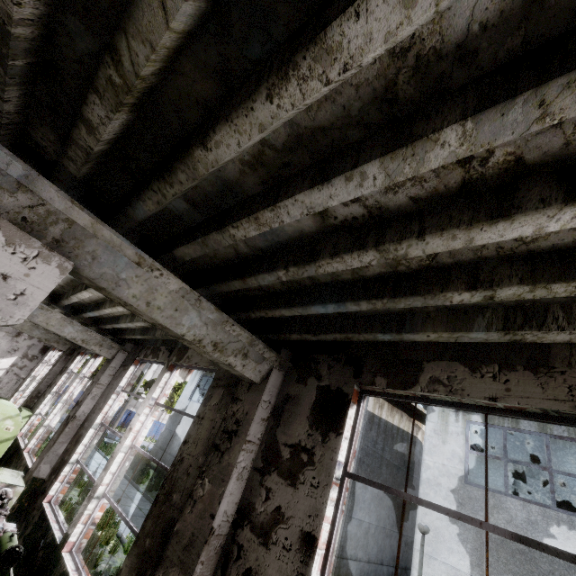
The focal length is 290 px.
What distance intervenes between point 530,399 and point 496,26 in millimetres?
2324

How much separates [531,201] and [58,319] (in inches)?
343

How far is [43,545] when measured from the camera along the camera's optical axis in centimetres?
483

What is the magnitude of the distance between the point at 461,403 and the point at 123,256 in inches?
126

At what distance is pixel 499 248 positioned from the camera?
168 cm

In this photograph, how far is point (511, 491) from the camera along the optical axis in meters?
20.3

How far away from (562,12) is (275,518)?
12.1ft

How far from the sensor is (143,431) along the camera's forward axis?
17.9ft

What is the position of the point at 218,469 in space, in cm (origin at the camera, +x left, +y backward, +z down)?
(78, -322, 203)

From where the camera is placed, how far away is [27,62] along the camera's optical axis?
5.49ft

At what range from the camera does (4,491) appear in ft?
14.1

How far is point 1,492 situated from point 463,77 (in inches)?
275

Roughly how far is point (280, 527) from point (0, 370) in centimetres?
1889

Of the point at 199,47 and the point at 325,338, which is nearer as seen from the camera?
the point at 199,47

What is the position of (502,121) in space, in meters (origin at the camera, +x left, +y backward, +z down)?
(-0.78, -1.05, -0.61)

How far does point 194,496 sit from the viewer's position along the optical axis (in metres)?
3.19

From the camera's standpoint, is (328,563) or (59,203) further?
(328,563)

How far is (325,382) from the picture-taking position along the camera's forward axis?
10.9ft

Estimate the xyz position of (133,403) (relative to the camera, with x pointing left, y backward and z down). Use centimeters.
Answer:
(2310, -4309, 1730)

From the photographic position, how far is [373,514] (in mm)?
12750

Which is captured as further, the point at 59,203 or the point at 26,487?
the point at 26,487

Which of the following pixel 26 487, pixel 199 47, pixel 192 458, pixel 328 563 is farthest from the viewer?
pixel 26 487

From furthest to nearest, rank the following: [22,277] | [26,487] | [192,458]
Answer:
[26,487] > [192,458] > [22,277]
